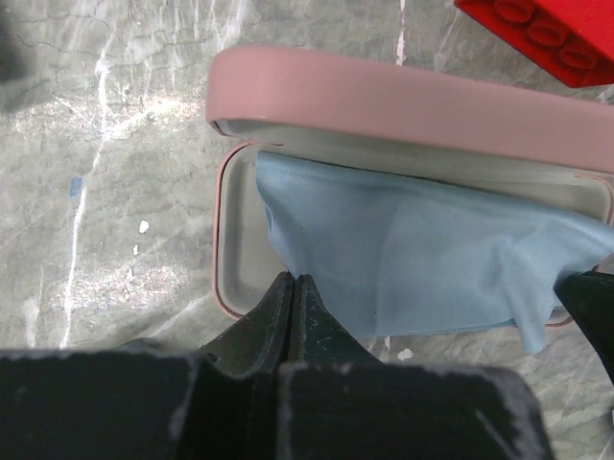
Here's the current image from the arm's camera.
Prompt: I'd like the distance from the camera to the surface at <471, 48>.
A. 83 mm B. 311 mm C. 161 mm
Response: C

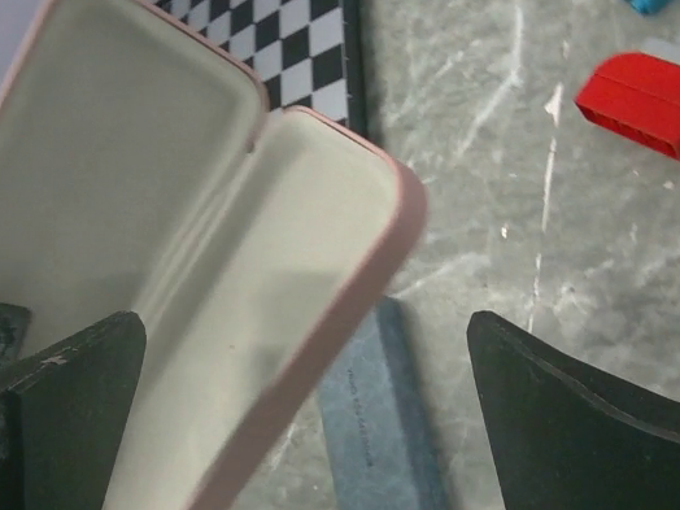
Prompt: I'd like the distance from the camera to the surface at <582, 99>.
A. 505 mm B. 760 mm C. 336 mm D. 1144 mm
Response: C

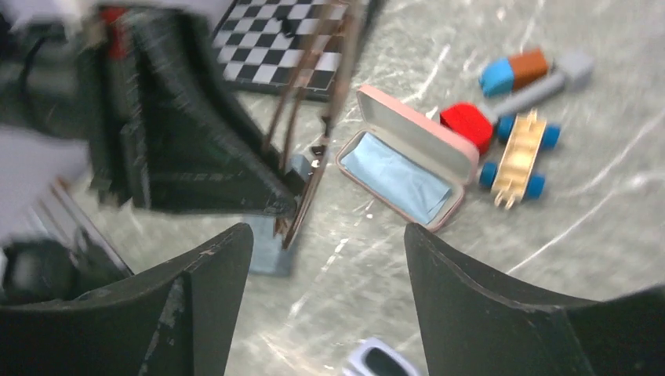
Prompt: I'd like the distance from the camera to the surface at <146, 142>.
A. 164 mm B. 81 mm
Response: A

